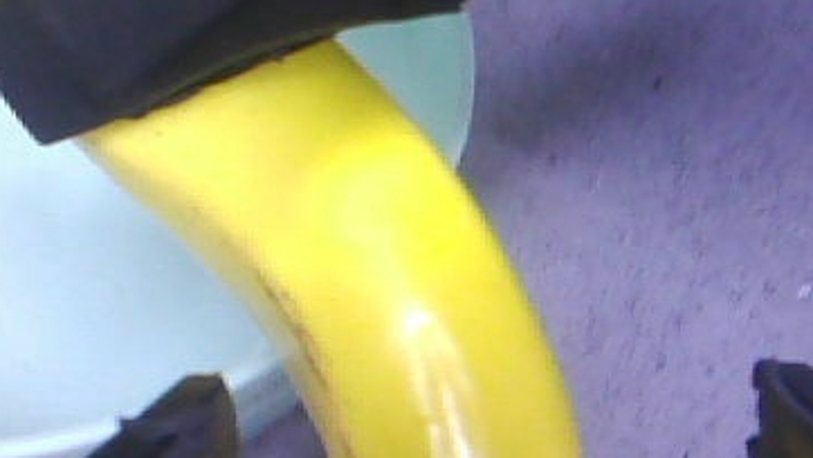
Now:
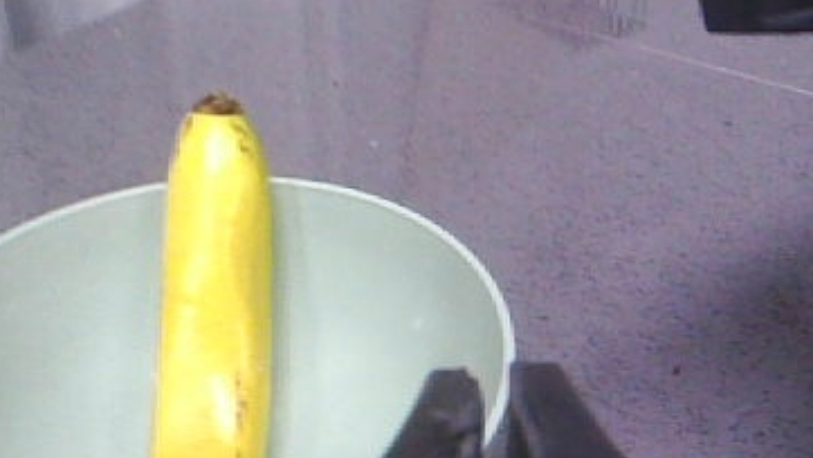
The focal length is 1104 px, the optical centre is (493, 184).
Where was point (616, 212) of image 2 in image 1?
out of view
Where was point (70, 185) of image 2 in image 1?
out of view
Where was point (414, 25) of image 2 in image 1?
out of view
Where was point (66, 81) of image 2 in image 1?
out of view
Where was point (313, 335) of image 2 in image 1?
hidden
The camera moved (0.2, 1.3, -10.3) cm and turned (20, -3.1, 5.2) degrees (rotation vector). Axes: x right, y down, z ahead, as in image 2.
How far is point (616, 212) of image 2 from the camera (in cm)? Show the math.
Match in image 1: out of view, so can't triangulate
Depth ≈ 58.0 cm
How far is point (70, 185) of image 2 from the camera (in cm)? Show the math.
Match in image 1: out of view, so can't triangulate
Depth ≈ 58.2 cm
